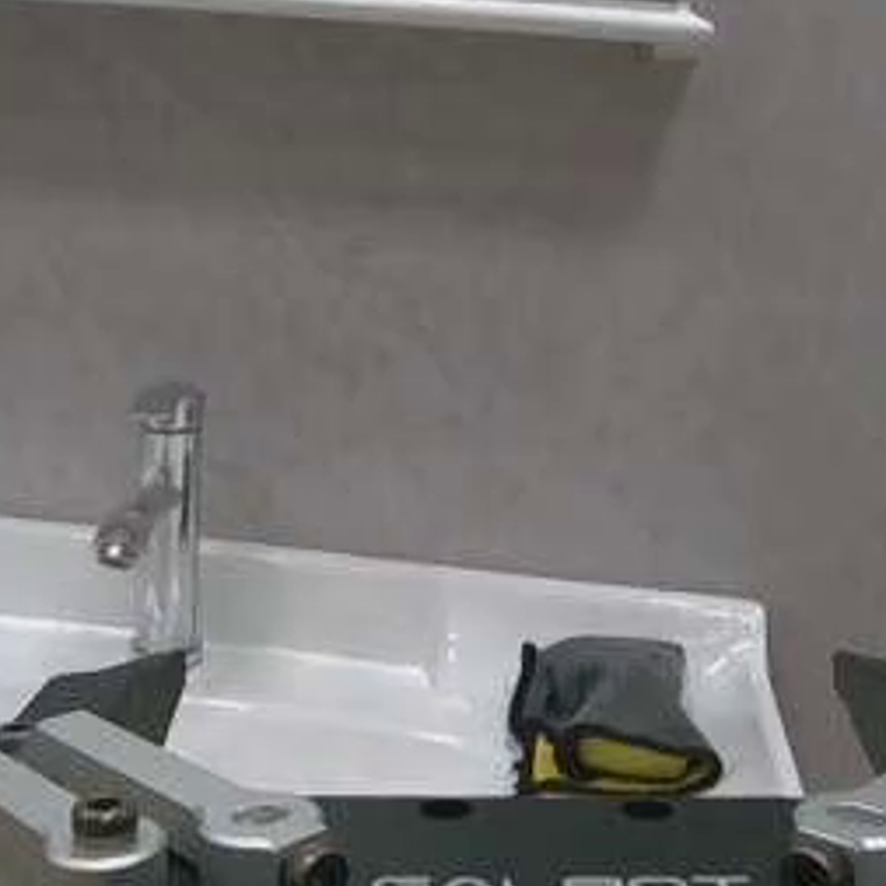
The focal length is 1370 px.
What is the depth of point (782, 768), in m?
0.744
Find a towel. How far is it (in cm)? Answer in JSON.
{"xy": [611, 723], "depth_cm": 79.0}
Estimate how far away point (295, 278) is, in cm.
96.6
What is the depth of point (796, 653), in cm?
96.4
